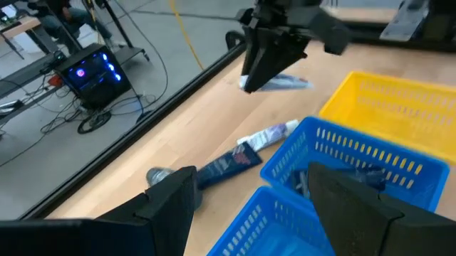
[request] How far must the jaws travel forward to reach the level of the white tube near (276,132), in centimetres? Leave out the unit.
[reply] 23.9
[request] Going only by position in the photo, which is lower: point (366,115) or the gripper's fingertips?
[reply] the gripper's fingertips
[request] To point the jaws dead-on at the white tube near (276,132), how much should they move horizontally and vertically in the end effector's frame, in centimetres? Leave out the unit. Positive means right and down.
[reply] 6.1, 7.0
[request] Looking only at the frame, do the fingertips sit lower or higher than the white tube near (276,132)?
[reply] lower
